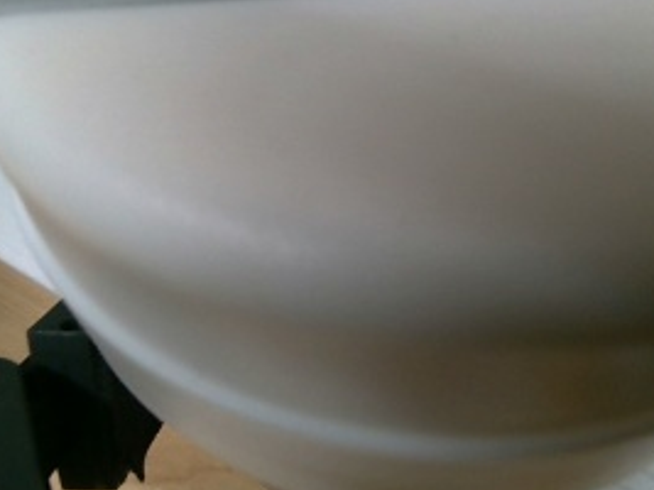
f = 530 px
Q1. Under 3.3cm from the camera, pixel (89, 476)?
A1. no

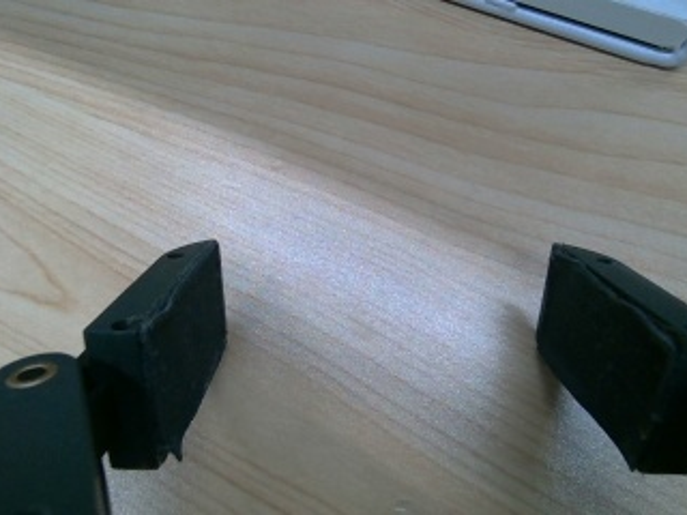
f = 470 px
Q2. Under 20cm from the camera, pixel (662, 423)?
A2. yes

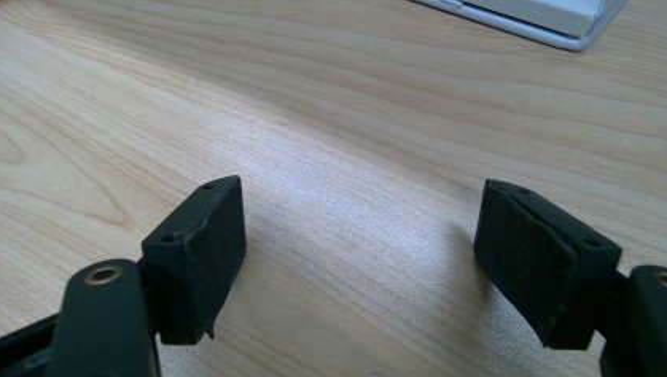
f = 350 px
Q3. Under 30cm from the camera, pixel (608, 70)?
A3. yes

